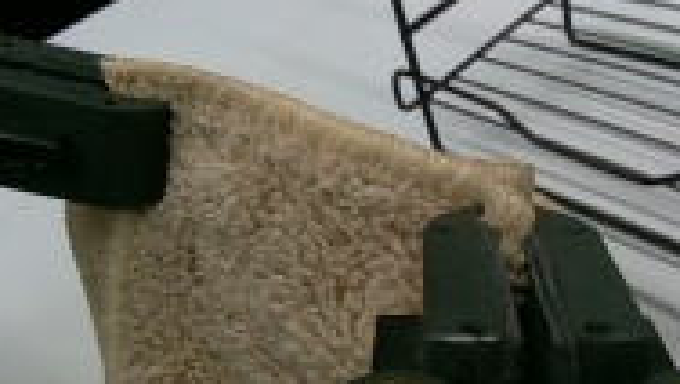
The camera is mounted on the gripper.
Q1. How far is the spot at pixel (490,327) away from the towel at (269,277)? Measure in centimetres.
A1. 7.7

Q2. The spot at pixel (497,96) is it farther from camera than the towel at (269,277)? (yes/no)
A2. yes

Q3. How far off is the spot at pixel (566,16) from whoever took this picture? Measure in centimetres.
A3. 39.4

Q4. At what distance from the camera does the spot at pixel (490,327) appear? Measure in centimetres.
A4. 7.5

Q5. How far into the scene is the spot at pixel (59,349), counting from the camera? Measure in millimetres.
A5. 336

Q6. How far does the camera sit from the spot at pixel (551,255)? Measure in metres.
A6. 0.090

